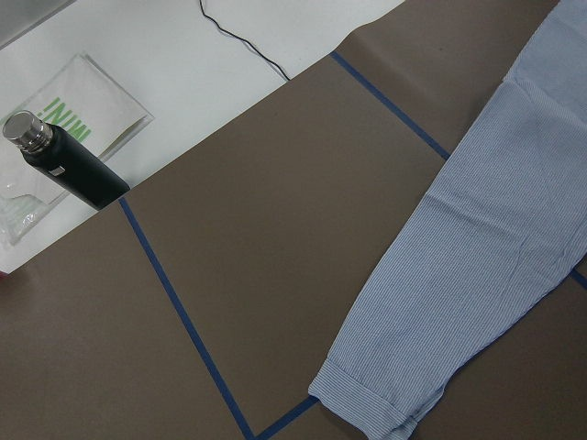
1. Which is closer to the camera if you compare the point at (190,98) and the point at (527,121)? Tell me briefly.
The point at (527,121), I think.
2. What distance separates the point at (232,380) from the point at (236,71)? A rough figure will do. Tell me briefly.
roughly 59 cm
3. Work out how far the point at (57,286) is from the point at (190,98). A rough figure will do. Tell me briefly.
43 cm
4. Depth estimate for the point at (236,71), please. A rough figure will do. Tell me briefly.
Looks like 84 cm.
